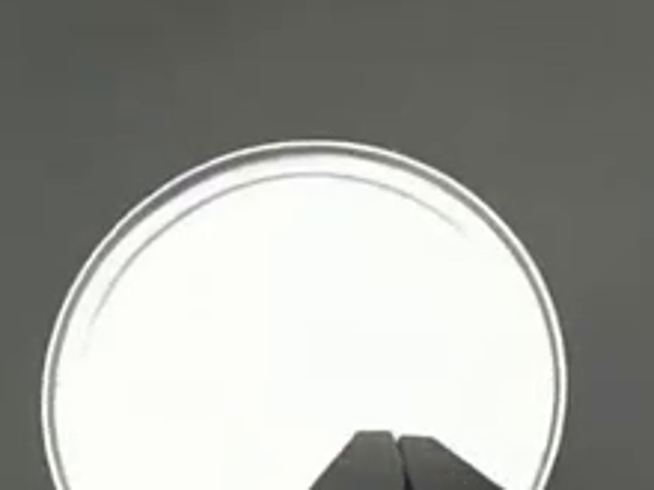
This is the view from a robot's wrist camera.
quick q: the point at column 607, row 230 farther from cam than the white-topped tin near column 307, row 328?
Yep.
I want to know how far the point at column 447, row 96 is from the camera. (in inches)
8.6 in.
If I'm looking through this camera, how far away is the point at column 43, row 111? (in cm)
22.8 cm.
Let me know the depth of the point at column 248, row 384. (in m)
0.152 m.
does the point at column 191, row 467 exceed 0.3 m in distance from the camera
Nope.
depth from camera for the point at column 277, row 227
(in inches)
6.3 in.
